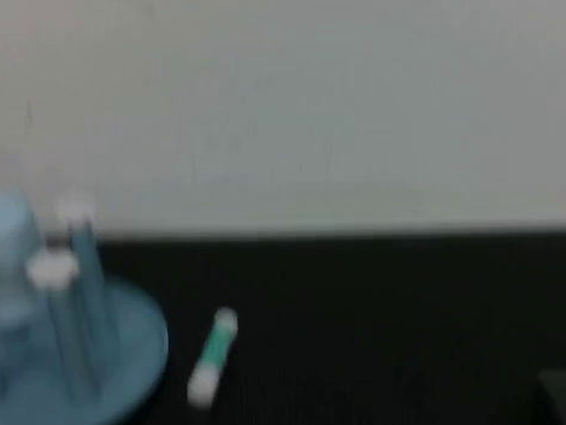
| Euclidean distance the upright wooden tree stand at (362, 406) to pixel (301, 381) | Not in view |
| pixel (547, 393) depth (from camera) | 106 millimetres |
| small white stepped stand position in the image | No small white stepped stand in this image |
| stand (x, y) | (129, 344) |
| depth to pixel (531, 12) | 569 millimetres |
